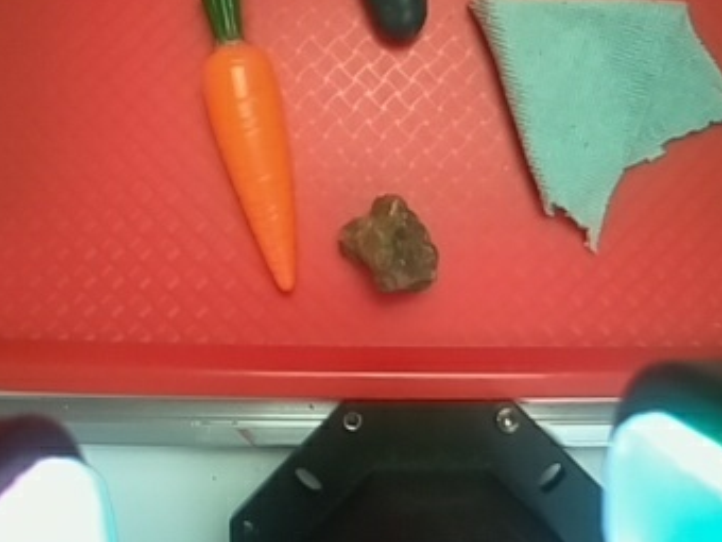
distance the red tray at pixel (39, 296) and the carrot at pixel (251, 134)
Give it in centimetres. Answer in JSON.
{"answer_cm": 10.8}
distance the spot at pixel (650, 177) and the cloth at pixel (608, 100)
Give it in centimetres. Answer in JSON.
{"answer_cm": 3.7}
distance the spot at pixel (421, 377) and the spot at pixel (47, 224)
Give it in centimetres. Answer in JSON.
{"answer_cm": 16.0}
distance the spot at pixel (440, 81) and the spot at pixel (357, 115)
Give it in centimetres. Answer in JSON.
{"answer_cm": 3.6}
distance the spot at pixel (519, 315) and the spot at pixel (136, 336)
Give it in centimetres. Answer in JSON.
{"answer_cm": 15.2}
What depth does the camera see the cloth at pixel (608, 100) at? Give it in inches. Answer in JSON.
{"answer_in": 10.7}
